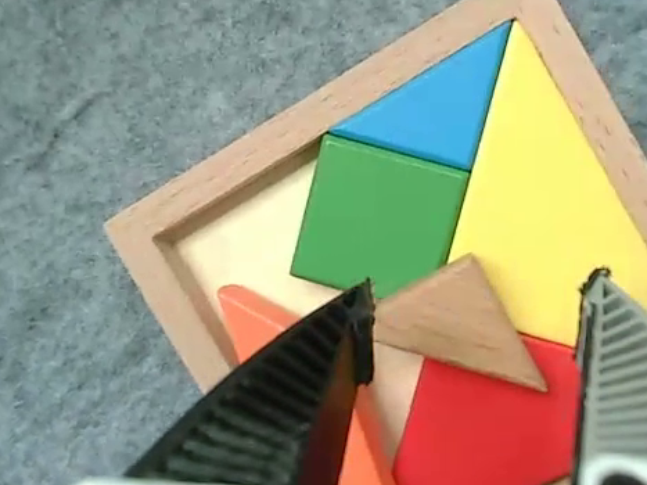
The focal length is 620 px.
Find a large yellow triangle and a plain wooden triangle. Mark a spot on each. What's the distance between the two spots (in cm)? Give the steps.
Large yellow triangle: pixel (547, 196), depth ≈ 14.2 cm
Plain wooden triangle: pixel (459, 319), depth ≈ 14.1 cm
Difference across the image ≈ 3.4 cm
Depth difference = 14.2 − 14.1 = 0.1 cm
Straight-line distance = √(difference across the image² + depth difference²) = √(3.4² + 0.1²) = 3.4 cm
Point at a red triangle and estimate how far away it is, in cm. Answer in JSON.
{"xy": [484, 439], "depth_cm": 14.9}
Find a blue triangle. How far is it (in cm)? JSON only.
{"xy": [431, 107], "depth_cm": 14.3}
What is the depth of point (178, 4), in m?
0.157
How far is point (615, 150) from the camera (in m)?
0.140
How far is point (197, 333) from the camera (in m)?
0.156
